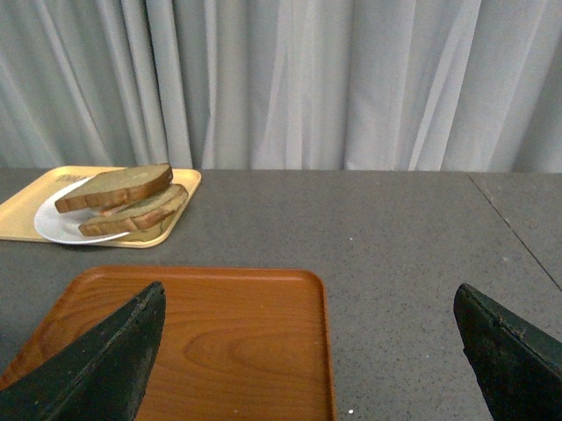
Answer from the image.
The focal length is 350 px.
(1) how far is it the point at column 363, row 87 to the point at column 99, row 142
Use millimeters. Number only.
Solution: 508
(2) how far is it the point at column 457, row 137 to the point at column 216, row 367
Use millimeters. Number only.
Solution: 554
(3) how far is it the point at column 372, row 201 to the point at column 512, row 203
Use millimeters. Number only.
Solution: 233
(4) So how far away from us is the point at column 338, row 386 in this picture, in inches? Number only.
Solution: 12.6
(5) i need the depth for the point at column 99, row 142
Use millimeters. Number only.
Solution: 680
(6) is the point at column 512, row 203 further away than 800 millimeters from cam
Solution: no
